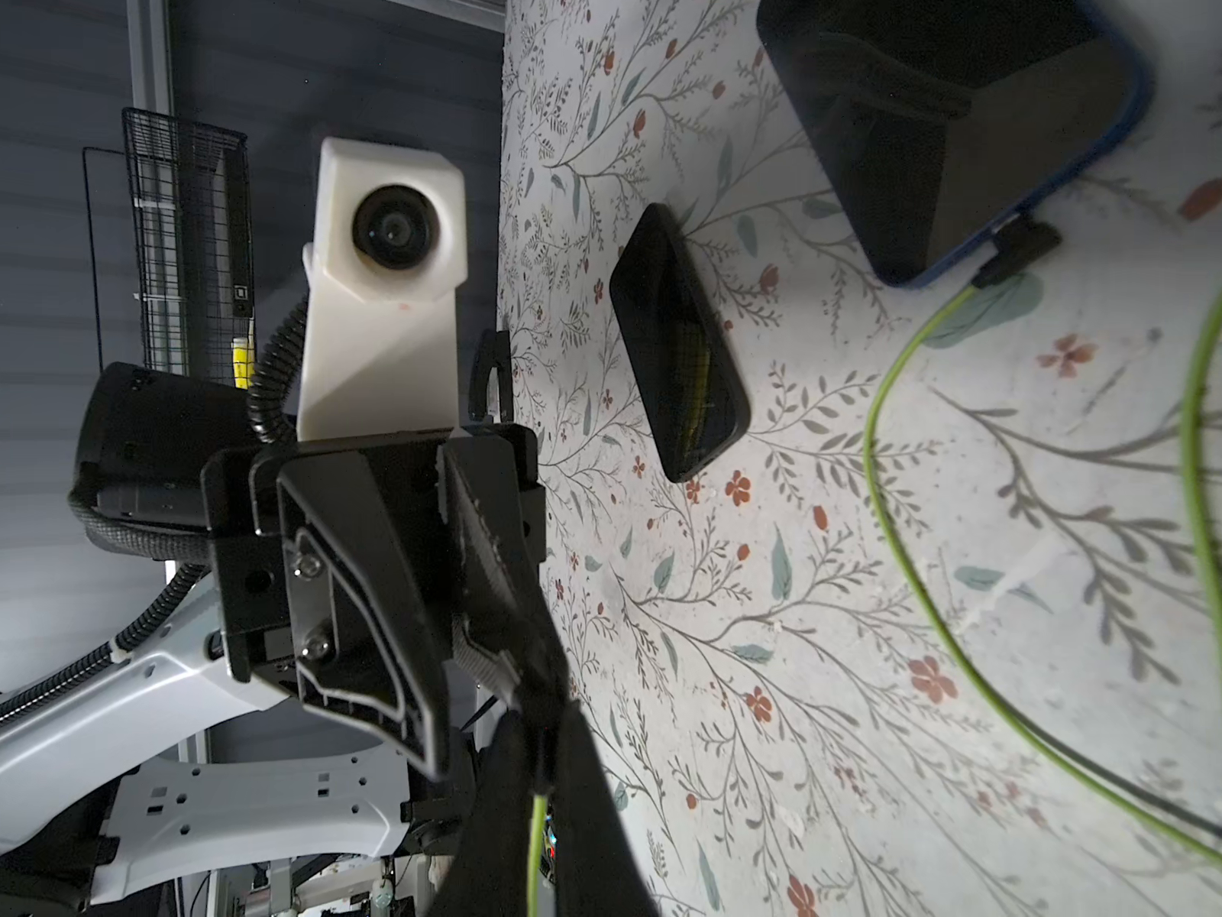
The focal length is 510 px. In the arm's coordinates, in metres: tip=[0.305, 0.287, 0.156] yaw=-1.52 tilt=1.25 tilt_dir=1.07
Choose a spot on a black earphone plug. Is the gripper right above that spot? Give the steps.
Black earphone plug: pixel (544, 762)
Where the gripper would land: (1024, 655)
Gap right in the image: about 0.012 m (as if seen from straight overhead; perspective puts the point's pixel left of the landing spot)
Gap up in the image: about 0.003 m
Image right, in the arm's axes = (cos(yaw), sin(yaw)) = (cos(-1.52), sin(-1.52)) = (0.051, -0.999)
Image up, in the arm's axes = (-sin(yaw), cos(yaw)) = (0.999, 0.051)
Move = gap right * image right + gap up * image up = 0.012 * (0.051, -0.999) + 0.003 * (0.999, 0.051) = (0.004, -0.012) m
Goal = tip + move = (0.305, 0.287) + (0.004, -0.012) = (0.309, 0.275) m
Length of the move = sqrt(0.004^2 + (-0.012)^2) = 0.013 m
Lined up (within 0.02 m)? 0.013 < 0.02, so yes
